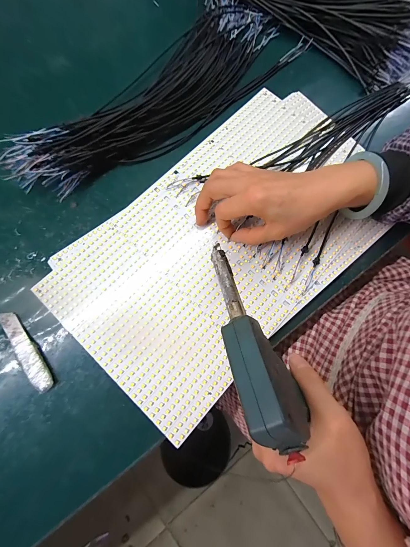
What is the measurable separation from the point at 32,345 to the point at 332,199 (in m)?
0.361

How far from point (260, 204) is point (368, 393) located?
0.772 ft

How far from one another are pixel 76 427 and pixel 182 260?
0.696 ft

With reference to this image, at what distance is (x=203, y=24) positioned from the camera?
394 mm

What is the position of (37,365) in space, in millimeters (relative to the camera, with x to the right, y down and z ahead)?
(-185, 102, 285)

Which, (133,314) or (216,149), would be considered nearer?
(133,314)

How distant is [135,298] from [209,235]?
11.8 centimetres

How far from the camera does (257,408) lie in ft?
0.537

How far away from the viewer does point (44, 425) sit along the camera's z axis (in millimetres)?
275

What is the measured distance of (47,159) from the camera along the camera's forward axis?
30.7cm

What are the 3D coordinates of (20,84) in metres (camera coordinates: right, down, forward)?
(-0.286, -0.294, 0.382)

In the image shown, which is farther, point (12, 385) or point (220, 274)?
point (12, 385)

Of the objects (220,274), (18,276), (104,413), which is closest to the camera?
(220,274)

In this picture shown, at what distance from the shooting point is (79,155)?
31.6 cm

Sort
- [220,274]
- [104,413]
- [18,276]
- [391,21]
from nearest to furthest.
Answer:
[220,274], [104,413], [18,276], [391,21]

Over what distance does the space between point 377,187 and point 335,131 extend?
15.4 cm

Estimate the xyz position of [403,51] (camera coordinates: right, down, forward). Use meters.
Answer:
(0.300, -0.336, 0.360)

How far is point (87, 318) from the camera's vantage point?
0.935 feet

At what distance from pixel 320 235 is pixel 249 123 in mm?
192

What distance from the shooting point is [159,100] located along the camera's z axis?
352mm

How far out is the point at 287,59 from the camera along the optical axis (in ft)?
1.307

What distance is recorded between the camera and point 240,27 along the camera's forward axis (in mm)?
399
